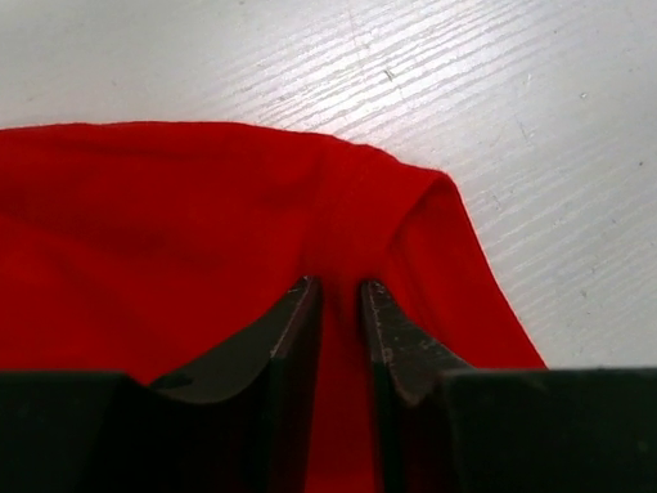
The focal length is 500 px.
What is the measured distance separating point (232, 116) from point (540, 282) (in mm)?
111

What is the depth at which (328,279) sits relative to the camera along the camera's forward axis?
0.151m

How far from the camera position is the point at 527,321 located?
0.515 ft

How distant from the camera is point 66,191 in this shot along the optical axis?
149 mm

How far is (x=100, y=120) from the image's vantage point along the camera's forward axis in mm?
159

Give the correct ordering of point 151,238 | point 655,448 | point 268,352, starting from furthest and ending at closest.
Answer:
point 151,238
point 268,352
point 655,448

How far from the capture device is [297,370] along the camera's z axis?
101mm

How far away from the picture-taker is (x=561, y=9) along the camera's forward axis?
6.14 inches

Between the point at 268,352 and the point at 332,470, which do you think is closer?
the point at 268,352

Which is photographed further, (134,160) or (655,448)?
(134,160)

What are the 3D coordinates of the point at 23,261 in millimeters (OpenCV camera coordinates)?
(-90, 4, 152)

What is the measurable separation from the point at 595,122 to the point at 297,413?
0.130 meters

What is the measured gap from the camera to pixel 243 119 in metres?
0.158

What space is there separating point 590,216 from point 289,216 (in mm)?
96

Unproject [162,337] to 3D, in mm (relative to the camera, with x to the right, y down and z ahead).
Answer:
(-49, 27, 152)

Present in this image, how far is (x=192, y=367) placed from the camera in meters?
0.084

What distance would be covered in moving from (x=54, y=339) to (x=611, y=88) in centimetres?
18.9

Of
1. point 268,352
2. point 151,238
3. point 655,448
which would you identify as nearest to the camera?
point 655,448

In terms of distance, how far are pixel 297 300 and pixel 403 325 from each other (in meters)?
0.029

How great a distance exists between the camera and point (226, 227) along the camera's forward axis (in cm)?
15.2

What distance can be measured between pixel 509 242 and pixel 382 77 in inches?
2.60

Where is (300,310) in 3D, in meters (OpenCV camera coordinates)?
(-0.006, 0.014, 0.115)

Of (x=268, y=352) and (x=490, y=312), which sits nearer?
(x=268, y=352)
